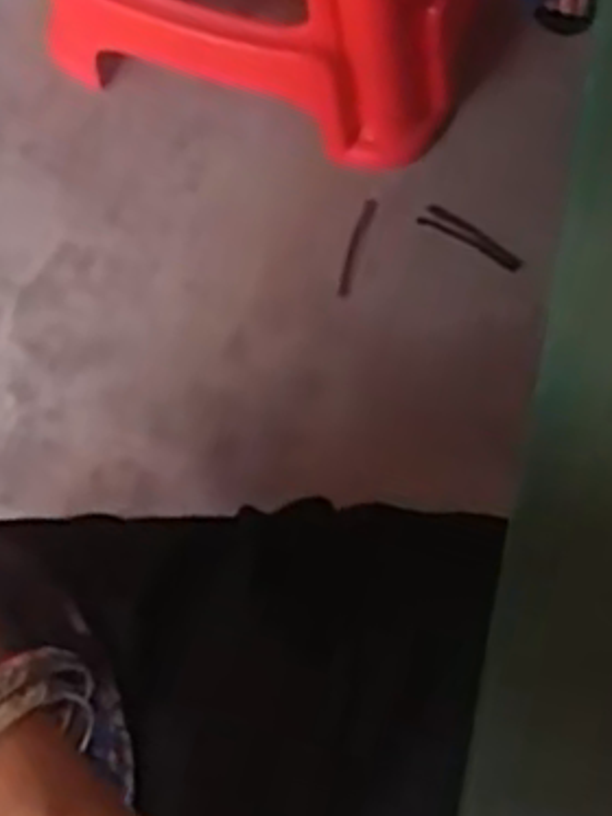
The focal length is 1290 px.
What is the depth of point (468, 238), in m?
1.13
